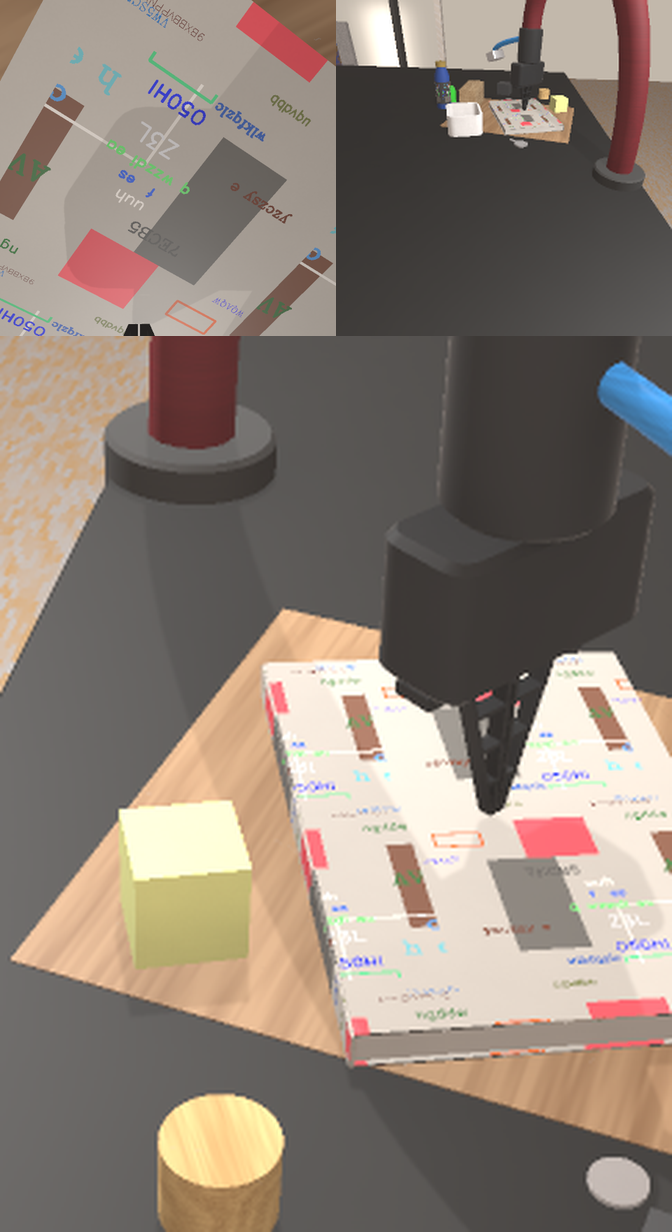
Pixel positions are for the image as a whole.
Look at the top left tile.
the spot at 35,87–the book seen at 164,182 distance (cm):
4.9
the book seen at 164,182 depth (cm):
13.2
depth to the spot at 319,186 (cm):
13.5
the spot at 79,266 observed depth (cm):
14.4
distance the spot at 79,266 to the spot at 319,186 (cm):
8.6
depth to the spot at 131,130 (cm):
12.5
